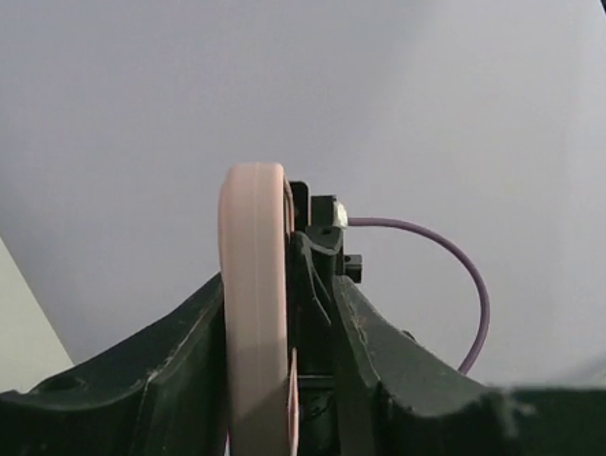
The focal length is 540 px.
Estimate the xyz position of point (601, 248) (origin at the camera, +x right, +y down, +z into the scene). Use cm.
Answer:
(47.2, 3.3, 84.6)

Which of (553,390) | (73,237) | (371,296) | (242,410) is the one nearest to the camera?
(553,390)

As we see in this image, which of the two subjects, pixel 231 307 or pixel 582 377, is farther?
pixel 582 377

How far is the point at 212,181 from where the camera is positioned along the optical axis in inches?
30.33

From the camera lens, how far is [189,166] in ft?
2.510

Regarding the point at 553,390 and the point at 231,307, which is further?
the point at 231,307

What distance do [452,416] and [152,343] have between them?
70 mm

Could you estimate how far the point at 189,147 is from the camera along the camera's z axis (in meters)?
0.763

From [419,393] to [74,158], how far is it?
76.7cm

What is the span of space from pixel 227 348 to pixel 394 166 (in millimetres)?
723

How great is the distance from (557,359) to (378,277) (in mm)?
322

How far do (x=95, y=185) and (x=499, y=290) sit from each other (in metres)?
0.623

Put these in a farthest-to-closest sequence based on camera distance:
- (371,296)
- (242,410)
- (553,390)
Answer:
(371,296) → (242,410) → (553,390)

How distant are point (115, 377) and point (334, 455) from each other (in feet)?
1.036

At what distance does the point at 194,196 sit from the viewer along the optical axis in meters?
0.769

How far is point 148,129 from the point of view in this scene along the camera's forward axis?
0.756 metres

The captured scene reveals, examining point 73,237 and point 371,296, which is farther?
point 371,296

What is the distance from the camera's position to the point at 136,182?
0.759m

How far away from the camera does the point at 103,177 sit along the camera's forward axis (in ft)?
2.477

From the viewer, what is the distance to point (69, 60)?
2.435 ft

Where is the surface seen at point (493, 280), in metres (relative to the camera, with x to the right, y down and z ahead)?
(0.294, 0.080, 0.830)

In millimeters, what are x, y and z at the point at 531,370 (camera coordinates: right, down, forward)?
(361, 225, 847)

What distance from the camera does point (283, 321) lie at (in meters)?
0.108
